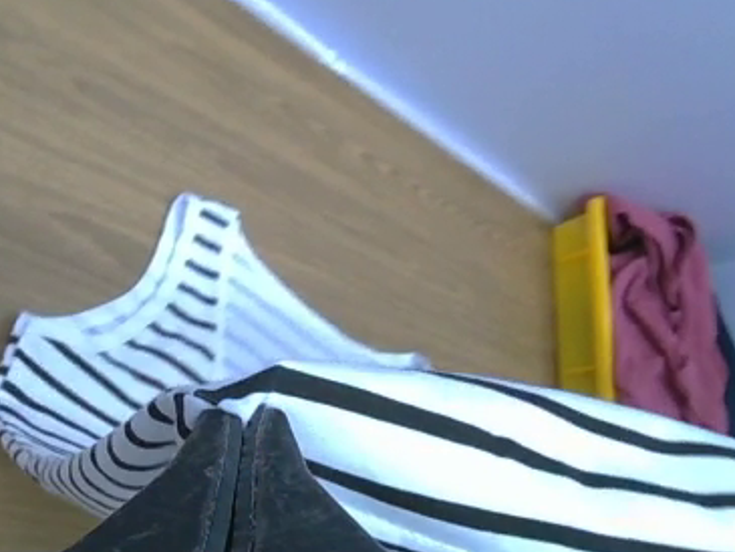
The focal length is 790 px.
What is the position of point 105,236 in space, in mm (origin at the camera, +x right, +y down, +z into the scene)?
(-160, -24, 471)

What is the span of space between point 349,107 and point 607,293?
320 millimetres

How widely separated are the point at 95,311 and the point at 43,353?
0.04 m

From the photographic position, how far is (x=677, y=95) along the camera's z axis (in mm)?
725

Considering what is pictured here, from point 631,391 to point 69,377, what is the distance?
1.864 ft

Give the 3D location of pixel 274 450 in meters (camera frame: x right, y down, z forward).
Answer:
(-0.014, 0.025, 0.113)

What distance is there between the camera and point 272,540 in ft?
0.26

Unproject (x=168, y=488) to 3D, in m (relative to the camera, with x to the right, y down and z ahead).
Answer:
(-0.025, 0.027, 0.096)

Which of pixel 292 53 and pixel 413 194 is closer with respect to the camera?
pixel 292 53

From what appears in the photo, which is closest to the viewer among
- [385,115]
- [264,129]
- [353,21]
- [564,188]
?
[264,129]

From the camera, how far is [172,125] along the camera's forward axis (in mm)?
535

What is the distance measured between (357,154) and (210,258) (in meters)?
0.20

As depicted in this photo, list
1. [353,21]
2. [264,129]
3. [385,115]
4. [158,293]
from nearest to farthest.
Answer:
[158,293] → [264,129] → [353,21] → [385,115]

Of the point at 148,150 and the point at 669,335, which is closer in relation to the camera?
the point at 148,150

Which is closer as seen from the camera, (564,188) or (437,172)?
(437,172)

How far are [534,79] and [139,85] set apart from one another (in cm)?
35.4

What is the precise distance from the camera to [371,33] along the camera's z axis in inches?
26.42

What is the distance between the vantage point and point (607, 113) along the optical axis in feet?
2.46

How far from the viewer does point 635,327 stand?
2.782 feet

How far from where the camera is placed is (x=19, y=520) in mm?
385

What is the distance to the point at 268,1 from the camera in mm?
638

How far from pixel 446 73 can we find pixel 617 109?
6.39 inches

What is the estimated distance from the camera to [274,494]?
0.10 meters
